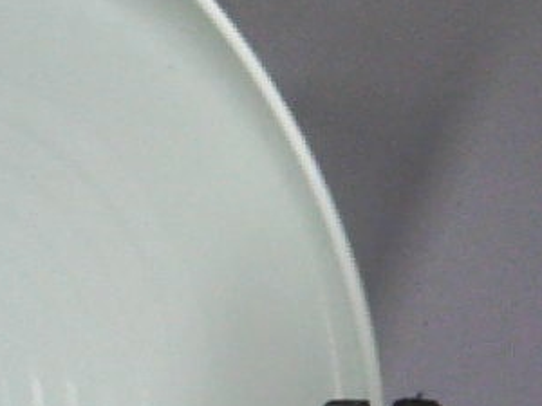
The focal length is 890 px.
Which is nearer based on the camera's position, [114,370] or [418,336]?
[114,370]

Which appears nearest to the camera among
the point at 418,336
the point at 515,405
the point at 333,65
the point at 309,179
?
the point at 309,179

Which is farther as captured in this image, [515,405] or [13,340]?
[515,405]

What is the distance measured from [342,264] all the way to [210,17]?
43mm

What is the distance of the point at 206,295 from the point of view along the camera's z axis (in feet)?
0.52

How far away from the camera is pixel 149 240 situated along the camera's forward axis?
163 millimetres

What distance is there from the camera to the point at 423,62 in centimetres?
178.1

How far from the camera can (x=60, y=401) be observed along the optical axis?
0.17 meters

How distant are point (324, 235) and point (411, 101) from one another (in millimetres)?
1590

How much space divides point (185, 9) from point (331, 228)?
1.79 inches

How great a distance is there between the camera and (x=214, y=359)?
157 mm

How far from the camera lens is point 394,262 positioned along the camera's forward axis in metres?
1.41

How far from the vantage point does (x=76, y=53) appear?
166 millimetres

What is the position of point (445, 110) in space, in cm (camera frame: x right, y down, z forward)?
(32.7, -17.6, 166.2)

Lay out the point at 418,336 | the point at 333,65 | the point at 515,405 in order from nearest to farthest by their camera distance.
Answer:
the point at 515,405
the point at 418,336
the point at 333,65

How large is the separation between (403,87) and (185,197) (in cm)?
161.0

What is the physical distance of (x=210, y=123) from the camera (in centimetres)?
15.7

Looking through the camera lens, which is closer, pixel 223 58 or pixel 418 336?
pixel 223 58

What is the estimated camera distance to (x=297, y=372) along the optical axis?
0.15 m

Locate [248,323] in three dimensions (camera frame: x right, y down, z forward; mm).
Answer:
(-4, 21, 155)

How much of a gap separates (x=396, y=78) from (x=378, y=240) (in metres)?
0.44

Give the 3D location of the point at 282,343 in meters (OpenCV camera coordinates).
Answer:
(0.002, 0.024, 0.151)

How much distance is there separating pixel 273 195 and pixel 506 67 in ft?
5.49
